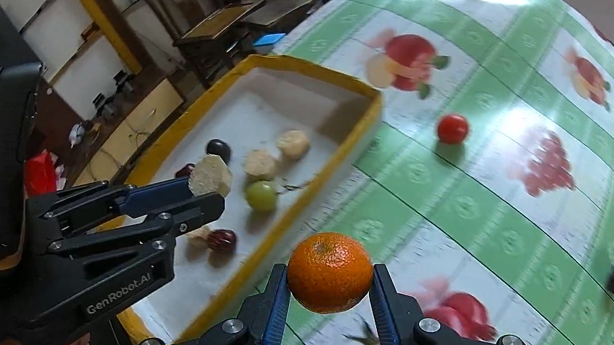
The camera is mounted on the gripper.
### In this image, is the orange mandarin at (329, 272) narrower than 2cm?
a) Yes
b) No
b

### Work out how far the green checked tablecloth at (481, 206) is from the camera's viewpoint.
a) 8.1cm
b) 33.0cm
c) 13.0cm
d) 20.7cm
d

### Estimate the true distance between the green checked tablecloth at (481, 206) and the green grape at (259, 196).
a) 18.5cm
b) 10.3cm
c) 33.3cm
a

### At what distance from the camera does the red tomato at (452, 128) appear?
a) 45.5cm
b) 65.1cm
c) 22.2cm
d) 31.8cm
c

